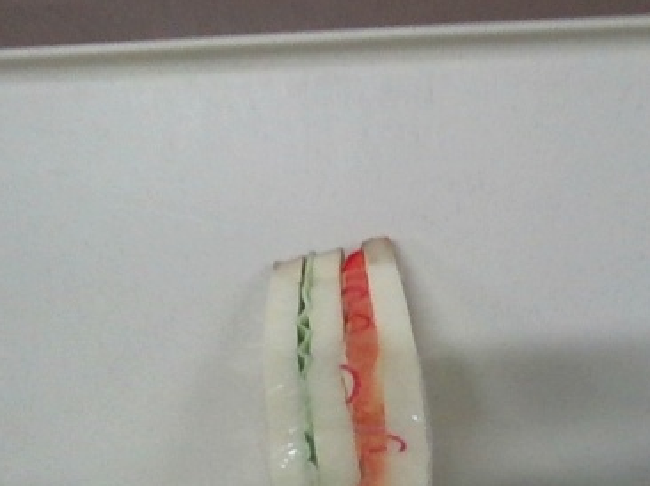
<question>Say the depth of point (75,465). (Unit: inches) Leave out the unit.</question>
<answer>10.8</answer>
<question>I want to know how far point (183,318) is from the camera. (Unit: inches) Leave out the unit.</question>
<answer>10.6</answer>
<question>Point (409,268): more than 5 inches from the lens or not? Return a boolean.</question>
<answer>True</answer>
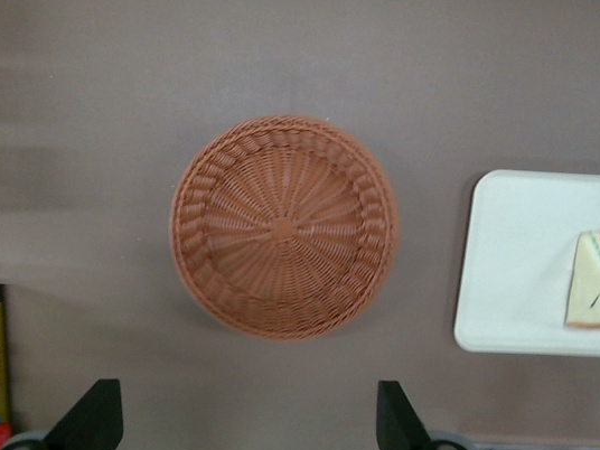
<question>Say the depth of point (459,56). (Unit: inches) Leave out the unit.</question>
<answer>23.1</answer>
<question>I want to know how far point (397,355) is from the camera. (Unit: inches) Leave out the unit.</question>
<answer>25.4</answer>
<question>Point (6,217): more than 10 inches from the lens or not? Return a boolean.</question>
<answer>True</answer>
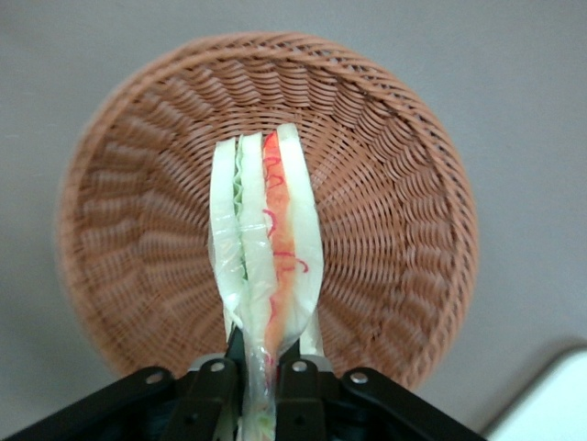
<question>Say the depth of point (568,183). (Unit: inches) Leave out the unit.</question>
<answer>11.0</answer>
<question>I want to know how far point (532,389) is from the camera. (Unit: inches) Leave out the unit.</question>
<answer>12.2</answer>
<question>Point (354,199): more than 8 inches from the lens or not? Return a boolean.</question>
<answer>True</answer>
